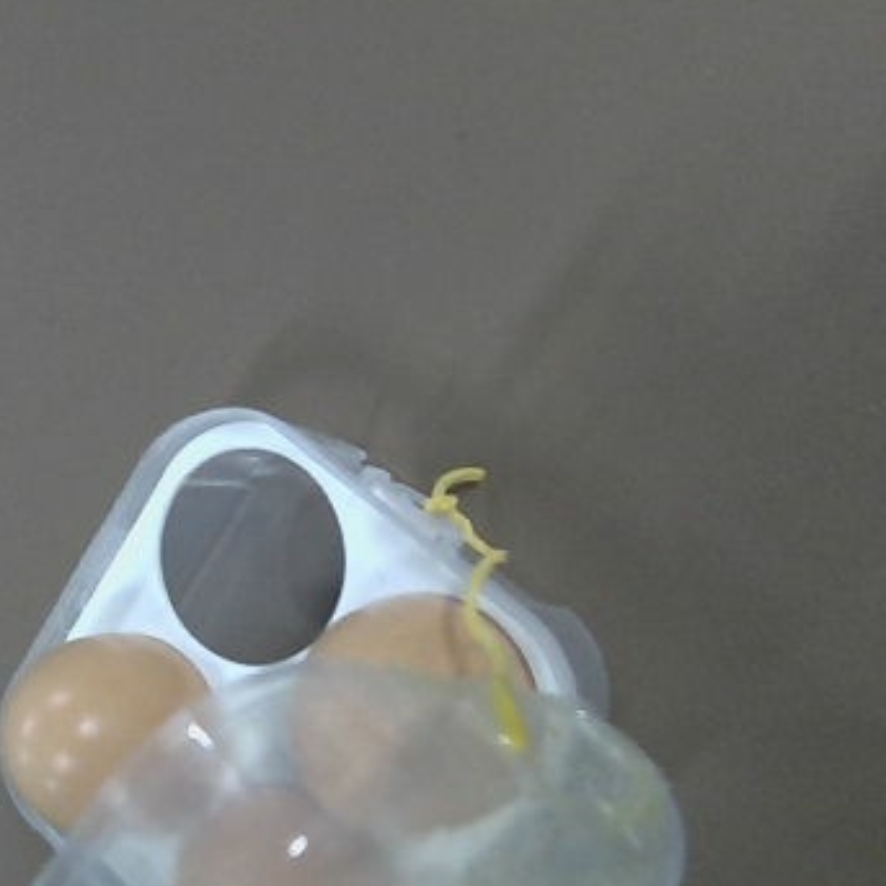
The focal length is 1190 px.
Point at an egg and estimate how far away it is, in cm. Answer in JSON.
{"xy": [96, 693], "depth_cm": 21.9}
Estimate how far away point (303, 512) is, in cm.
25.8
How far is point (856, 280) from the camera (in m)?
0.206
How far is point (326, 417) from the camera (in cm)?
25.6
